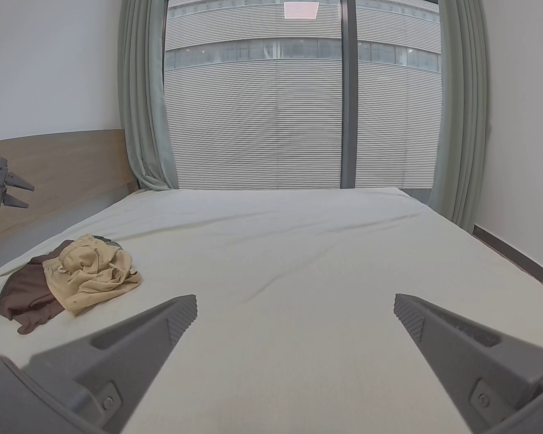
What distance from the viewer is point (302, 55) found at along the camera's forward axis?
125.3cm

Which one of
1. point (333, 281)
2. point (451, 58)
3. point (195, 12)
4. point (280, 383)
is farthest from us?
point (195, 12)

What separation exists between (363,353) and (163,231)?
85.7cm

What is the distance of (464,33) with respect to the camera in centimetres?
81.0

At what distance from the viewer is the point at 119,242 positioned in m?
0.784

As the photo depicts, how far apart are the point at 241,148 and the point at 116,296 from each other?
49.67 inches

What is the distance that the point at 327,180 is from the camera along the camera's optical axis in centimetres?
158.1

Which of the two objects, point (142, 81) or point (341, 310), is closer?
point (341, 310)

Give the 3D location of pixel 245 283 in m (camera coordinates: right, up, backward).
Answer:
(-0.073, -0.181, -0.584)

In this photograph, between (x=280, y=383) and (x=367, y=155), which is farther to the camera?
(x=367, y=155)

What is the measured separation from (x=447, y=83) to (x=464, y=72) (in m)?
0.193

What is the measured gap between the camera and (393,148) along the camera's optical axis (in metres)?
1.340

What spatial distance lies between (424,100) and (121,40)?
2.337 meters

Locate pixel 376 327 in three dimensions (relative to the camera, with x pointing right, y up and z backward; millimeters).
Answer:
(217, -243, -403)

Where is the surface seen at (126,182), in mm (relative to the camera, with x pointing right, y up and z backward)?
(-1063, 225, -1399)

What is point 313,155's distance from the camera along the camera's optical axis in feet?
4.975

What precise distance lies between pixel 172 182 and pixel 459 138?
216.3 cm

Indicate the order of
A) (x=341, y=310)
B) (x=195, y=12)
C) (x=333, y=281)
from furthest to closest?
(x=195, y=12), (x=333, y=281), (x=341, y=310)

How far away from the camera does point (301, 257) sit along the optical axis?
0.682 meters

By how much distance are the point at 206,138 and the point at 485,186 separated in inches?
86.67

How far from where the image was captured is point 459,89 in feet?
3.232

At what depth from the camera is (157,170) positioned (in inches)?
58.51

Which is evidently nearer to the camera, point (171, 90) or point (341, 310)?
point (341, 310)
